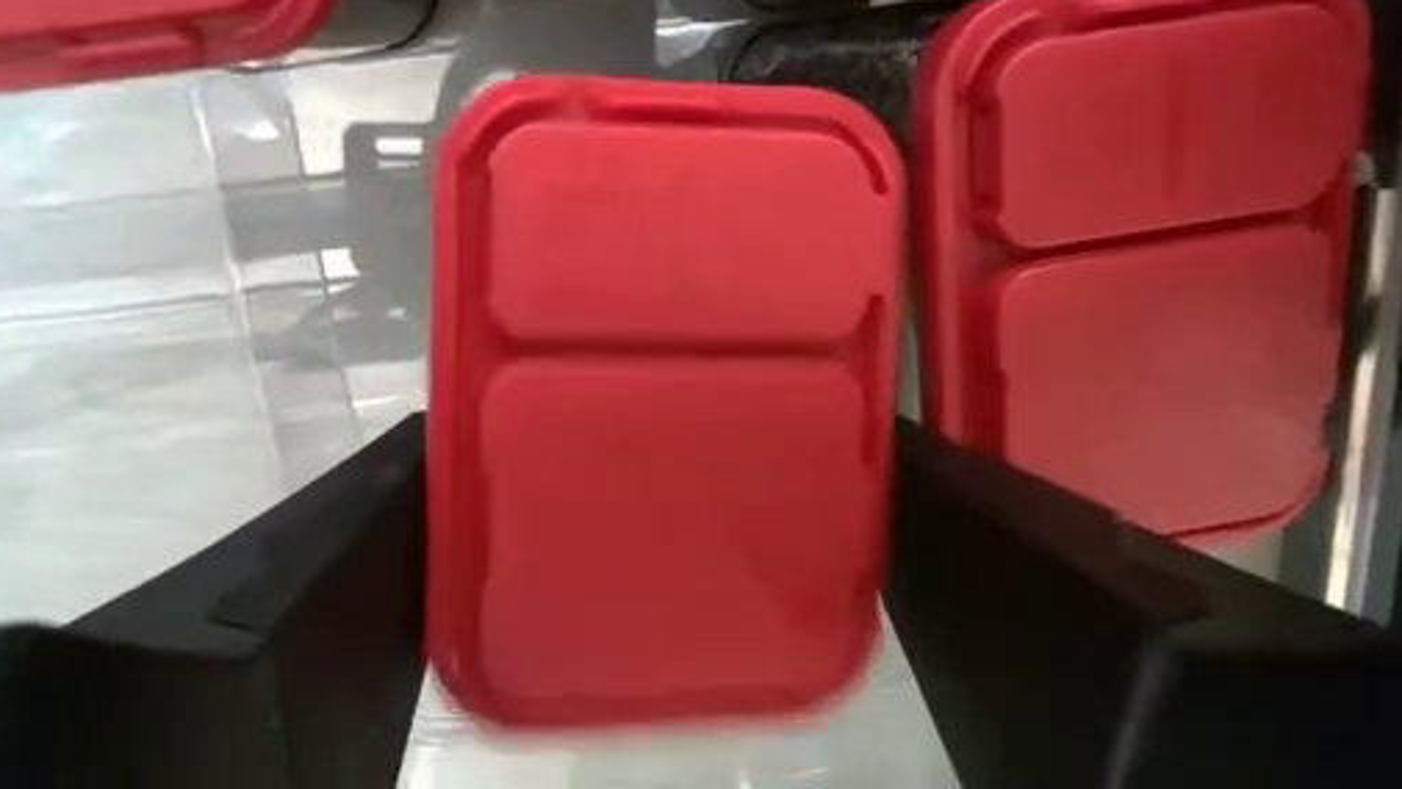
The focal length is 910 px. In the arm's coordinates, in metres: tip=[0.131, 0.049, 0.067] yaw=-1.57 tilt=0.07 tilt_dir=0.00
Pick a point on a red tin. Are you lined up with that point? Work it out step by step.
Red tin: pixel (666, 391)
Where the gripper would land: (661, 448)
Gap right in the picture ~ -0.002 m
Gap up in the picture ~ 0.015 m
Picture right, in the arm's axes = (cos(yaw), sin(yaw)) = (cos(-1.57), sin(-1.57)) = (0.001, -1.000)
Picture up, in the arm's axes = (-sin(yaw), cos(yaw)) = (1.000, 0.001)
Move = gap right * picture right + gap up * picture up = -0.002 * (0.001, -1.000) + 0.015 * (1.000, 0.001) = (0.015, 0.002) m
Target = tip + move = (0.131, 0.049) + (0.015, 0.002) = (0.146, 0.051) m
Distance to move = sqrt(0.015**2 + 0.002**2) = 0.015 m
Lined up (within 0.02 m)? 0.015 < 0.02, so yes
